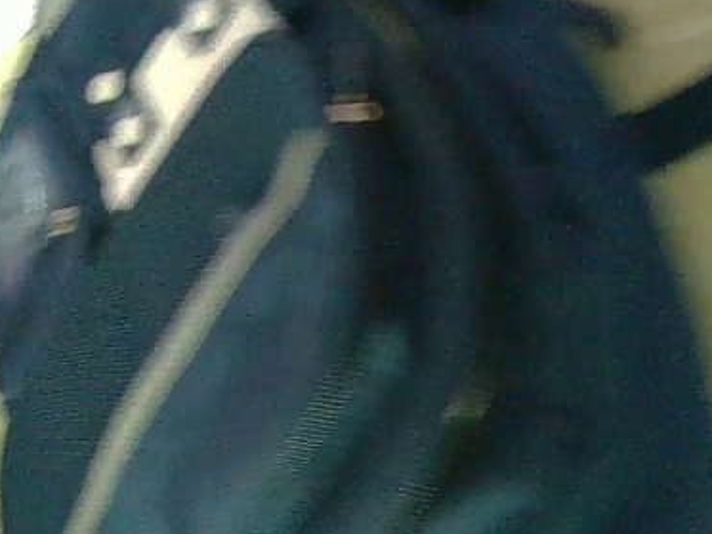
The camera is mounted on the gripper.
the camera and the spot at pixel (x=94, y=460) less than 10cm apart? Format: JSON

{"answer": false}

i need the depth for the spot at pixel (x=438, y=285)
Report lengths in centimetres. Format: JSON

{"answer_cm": 18.8}

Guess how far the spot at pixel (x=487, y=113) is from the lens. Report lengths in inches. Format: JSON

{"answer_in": 8.3}

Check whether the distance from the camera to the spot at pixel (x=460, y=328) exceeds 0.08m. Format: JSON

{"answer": true}

